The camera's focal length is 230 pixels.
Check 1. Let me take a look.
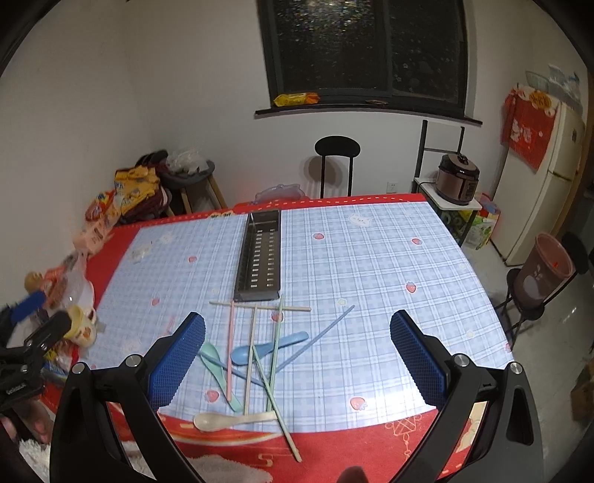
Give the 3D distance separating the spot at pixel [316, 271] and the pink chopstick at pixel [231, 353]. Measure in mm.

Approximately 263 mm.

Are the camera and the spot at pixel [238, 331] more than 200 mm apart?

yes

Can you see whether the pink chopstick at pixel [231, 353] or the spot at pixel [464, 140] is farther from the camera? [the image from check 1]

The spot at pixel [464, 140] is farther.

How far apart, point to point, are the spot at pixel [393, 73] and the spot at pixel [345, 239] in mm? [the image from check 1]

Somewhere around 1300 mm.

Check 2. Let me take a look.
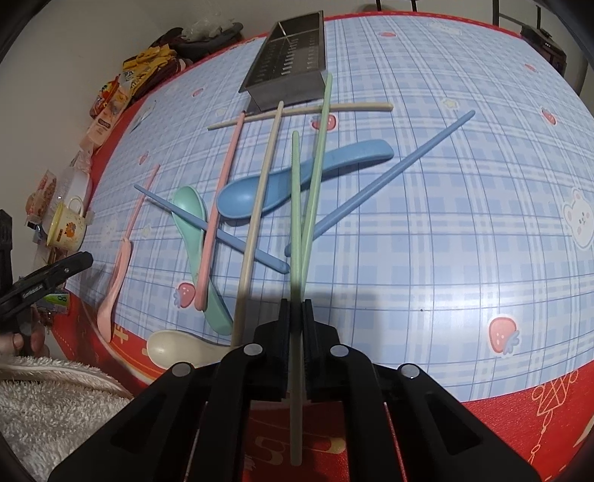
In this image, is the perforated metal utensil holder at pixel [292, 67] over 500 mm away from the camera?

no

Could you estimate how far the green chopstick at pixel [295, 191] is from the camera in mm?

Somewhere near 152 mm.

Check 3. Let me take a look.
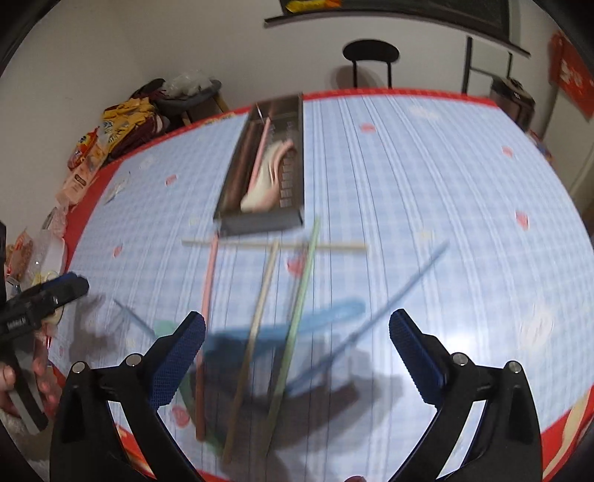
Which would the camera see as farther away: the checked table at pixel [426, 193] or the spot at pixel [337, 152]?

My answer is the spot at pixel [337, 152].

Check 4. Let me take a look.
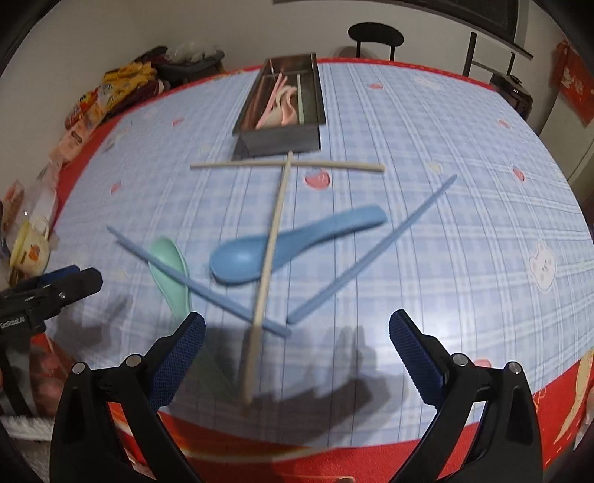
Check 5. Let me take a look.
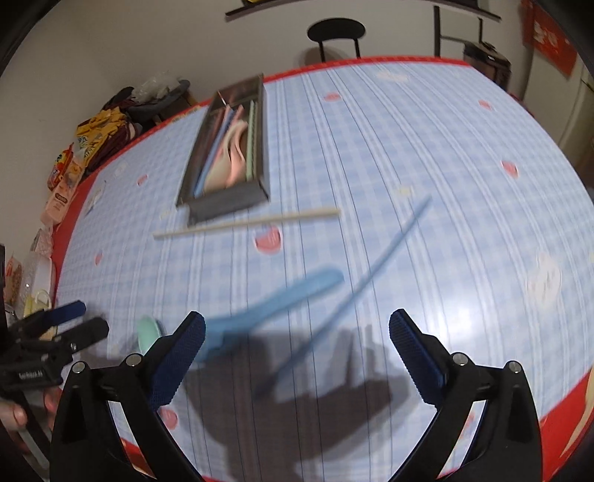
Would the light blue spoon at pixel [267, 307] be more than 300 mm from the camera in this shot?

no

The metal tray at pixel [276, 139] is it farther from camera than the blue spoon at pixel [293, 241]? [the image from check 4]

yes

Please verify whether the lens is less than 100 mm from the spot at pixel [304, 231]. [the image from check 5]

no

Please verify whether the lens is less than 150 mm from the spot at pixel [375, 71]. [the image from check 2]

no

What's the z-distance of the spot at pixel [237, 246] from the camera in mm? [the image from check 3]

Looks like 253 mm.

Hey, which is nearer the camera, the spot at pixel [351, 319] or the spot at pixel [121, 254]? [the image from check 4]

The spot at pixel [351, 319] is in front.

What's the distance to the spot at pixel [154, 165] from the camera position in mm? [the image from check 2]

About 296 mm.

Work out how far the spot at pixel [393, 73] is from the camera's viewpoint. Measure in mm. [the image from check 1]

Maybe 1056 mm.

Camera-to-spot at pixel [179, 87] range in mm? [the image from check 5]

About 747 mm from the camera.

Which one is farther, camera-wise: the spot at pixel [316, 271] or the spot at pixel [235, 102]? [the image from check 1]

The spot at pixel [235, 102] lies farther out.

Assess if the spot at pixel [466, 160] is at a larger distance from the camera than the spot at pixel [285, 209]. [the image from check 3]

yes

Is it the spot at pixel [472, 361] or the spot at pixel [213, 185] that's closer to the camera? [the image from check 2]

The closer one is the spot at pixel [472, 361].

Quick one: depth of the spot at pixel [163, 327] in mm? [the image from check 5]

Close to 196 mm.

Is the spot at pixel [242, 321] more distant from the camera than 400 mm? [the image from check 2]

no

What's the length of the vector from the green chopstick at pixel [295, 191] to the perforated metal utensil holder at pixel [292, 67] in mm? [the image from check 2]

roughly 246 mm

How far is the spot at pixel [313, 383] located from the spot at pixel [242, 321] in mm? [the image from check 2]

~99 mm

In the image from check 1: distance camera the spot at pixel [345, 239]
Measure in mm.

Estimated at 593 mm.

